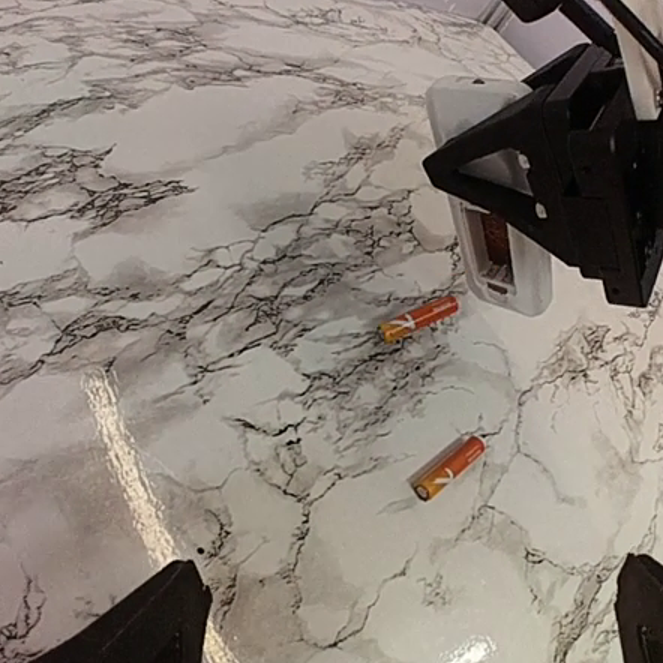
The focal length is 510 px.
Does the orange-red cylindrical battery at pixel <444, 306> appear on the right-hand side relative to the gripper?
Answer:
Yes
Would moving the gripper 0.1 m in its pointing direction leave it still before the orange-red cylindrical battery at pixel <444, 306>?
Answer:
Yes
